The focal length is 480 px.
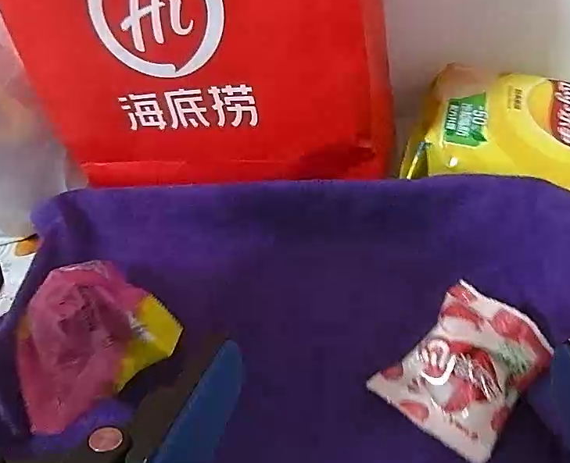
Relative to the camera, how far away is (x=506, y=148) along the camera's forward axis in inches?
10.60

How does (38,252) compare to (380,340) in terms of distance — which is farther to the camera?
(38,252)

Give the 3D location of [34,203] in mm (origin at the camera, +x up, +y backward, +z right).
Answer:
(20, -355, -208)

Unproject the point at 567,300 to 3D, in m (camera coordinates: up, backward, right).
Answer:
(-0.035, -0.201, 0.134)

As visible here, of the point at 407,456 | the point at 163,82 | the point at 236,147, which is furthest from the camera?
the point at 236,147

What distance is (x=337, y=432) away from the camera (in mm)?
218

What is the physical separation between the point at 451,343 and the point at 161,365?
160mm

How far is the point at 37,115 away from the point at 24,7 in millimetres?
109

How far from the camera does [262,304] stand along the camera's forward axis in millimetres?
279

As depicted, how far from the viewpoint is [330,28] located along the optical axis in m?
0.217

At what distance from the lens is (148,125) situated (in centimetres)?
29.7

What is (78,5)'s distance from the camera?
9.33 inches

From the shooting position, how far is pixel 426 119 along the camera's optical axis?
11.84 inches

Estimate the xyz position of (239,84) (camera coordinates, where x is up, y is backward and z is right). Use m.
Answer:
(0.080, -0.257, -0.027)

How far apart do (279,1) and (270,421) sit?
0.674ft

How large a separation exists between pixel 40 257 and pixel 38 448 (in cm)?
12.8

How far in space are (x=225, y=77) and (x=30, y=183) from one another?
0.652 feet

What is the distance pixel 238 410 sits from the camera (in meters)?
0.239

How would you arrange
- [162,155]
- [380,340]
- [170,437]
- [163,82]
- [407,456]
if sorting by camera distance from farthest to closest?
1. [162,155]
2. [163,82]
3. [380,340]
4. [407,456]
5. [170,437]

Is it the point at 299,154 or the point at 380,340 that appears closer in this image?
the point at 380,340

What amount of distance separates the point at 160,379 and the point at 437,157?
0.689 feet

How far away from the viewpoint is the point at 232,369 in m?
0.110

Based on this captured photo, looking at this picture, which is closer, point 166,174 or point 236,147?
point 236,147
